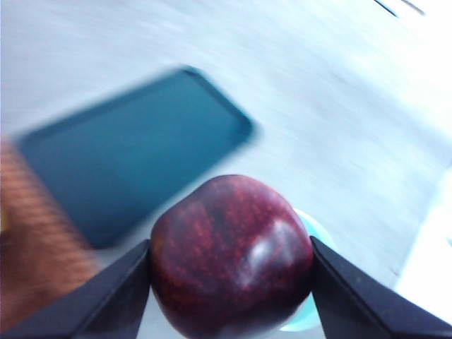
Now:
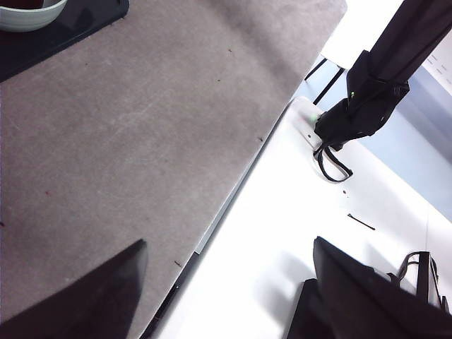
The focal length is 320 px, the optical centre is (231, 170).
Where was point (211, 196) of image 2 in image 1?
out of view
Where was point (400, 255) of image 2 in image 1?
out of view
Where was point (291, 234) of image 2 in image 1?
out of view
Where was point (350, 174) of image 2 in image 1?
out of view
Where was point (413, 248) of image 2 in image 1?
out of view
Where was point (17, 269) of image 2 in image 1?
out of view
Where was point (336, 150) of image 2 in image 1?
out of view
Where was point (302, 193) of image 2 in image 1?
out of view
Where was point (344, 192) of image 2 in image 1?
out of view
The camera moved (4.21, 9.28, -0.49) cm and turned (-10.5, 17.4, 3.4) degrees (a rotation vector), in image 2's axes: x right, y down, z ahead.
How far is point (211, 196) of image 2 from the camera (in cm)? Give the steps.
Match in image 1: out of view, so can't triangulate
Depth ~ 38.4 cm
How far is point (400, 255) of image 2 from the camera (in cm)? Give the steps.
Match in image 1: out of view, so can't triangulate
Depth ~ 51.7 cm
